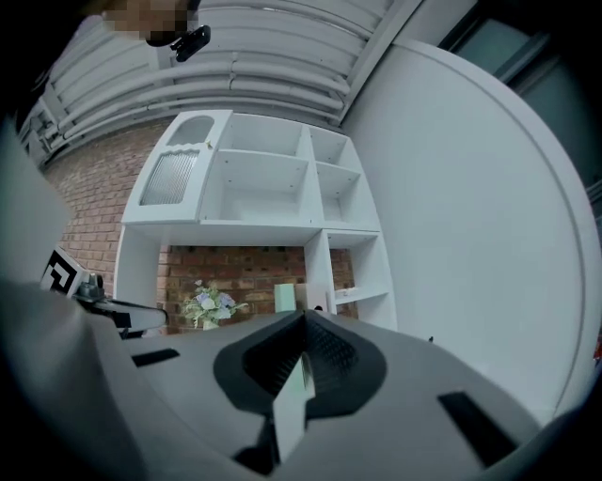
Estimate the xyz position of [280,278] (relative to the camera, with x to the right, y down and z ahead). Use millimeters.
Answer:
(-114, 188, 694)

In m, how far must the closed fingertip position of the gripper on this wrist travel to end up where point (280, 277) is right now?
0.613

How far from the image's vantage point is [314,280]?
56.0cm

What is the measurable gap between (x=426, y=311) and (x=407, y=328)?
16.0 centimetres

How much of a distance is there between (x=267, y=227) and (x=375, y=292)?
0.463m

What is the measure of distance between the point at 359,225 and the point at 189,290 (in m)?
0.819

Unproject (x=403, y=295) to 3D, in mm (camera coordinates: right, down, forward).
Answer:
(562, 307, 678)

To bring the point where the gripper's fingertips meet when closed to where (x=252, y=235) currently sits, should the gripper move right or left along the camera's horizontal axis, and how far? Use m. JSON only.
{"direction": "left", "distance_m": 0.179}

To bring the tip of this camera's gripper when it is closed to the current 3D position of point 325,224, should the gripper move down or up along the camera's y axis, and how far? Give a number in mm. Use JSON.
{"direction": "up", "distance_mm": 111}

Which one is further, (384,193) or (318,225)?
(384,193)

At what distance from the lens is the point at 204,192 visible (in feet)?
1.308

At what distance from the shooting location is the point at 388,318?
487 mm

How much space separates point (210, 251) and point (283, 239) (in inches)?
15.17

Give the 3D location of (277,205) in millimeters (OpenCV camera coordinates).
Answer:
(-136, -192, 736)

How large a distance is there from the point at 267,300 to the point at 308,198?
0.508 m

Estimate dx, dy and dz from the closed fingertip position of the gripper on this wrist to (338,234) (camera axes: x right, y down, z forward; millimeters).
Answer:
(137, -79, 417)

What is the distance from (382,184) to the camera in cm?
84.1

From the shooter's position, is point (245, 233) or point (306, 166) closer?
point (245, 233)

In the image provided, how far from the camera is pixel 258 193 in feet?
2.372

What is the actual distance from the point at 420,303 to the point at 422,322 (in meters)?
0.101

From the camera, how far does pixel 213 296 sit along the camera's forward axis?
1.444 feet

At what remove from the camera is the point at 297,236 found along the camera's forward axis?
557 mm

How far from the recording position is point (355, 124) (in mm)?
1048

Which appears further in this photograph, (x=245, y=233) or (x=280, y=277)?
(x=280, y=277)

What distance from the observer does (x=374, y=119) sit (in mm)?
829
